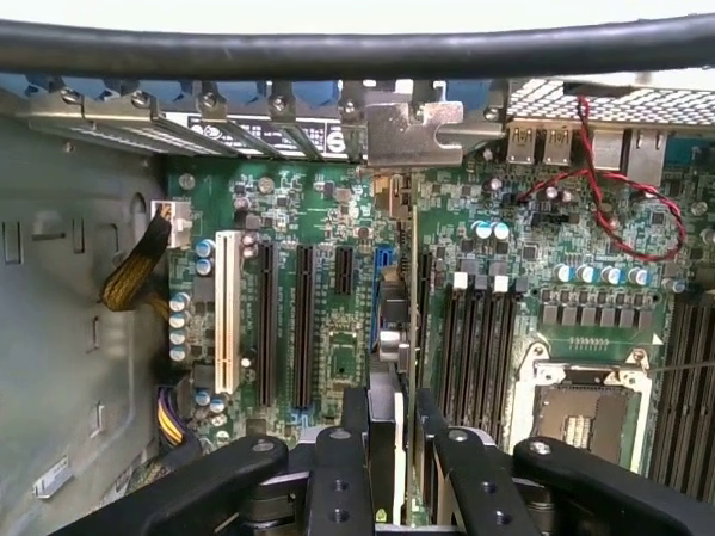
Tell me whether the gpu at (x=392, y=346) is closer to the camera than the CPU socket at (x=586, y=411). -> yes
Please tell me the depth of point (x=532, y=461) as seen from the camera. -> 10.0cm
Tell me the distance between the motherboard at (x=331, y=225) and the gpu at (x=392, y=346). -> 11.2cm
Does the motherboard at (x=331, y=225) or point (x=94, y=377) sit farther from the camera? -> the motherboard at (x=331, y=225)
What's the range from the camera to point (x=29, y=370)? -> 15.8cm
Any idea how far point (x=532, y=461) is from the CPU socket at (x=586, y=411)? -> 18.8cm
